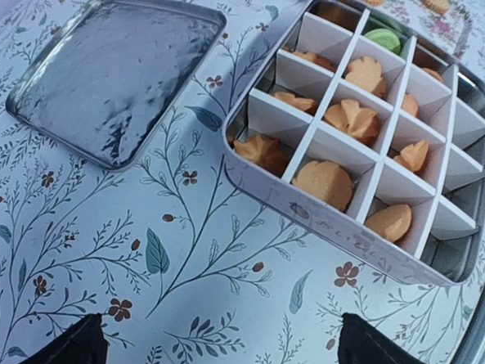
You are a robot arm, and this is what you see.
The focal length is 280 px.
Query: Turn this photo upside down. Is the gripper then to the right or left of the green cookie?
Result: Right
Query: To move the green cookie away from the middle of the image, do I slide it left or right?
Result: Right
